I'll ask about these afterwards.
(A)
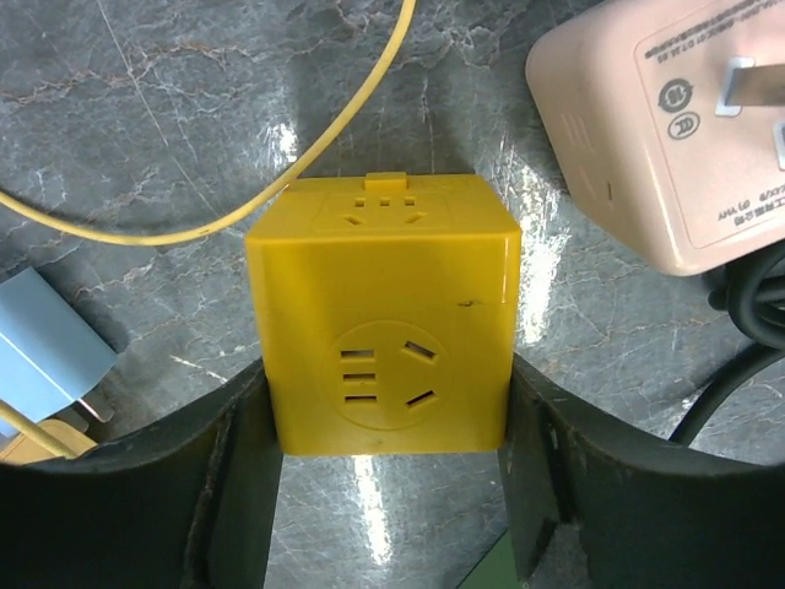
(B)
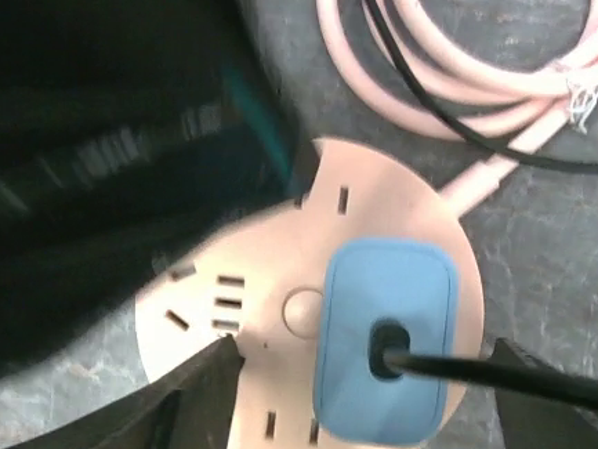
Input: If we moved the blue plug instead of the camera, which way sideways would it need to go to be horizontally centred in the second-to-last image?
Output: right
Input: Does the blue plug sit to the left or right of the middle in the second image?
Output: right
